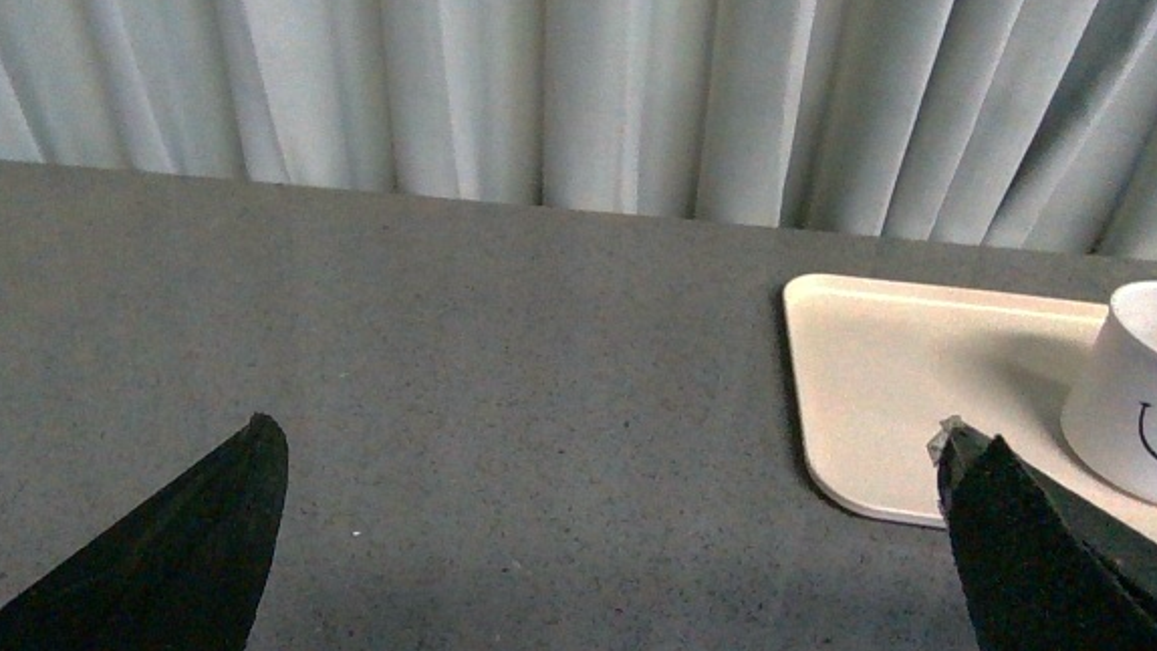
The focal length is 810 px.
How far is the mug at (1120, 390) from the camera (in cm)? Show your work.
Physical size: about 10.5 cm
Edge pixels: (1120, 289), (1120, 486)
Size in pixels = 486 - 289 = 197 px
Depth = focal length * physical size / size in pixels = 810 * 10.5 / 197 = 43.2 cm
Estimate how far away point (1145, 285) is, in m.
0.438
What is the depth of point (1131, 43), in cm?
55.3
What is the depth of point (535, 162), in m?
0.710
